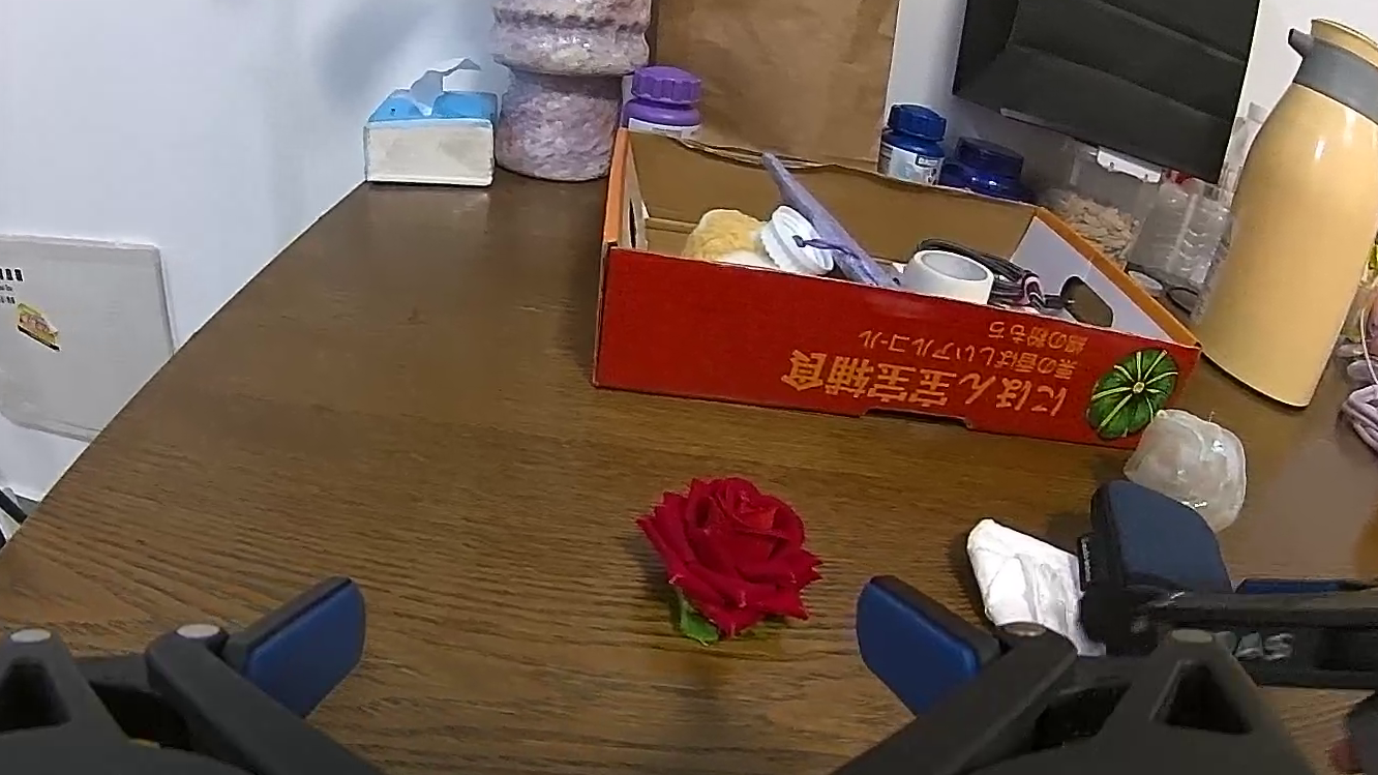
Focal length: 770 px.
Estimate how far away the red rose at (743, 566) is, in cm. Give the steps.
Real size ≈ 5.2 cm
Edges: (695, 480), (772, 617)
Size in pixels = √((772 − 695)² + (617 − 480)²) = 157 px
Distance = focal length × real size ÷ size in pixels = 770 × 5.2 ÷ 157 = 25.5 cm
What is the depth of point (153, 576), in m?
0.225
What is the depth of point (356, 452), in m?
0.298
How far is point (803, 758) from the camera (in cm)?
20.0
